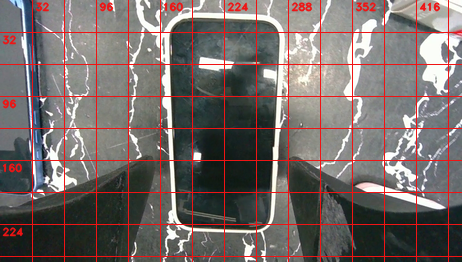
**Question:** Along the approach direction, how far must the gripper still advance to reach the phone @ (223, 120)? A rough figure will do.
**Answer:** 0.03 metres

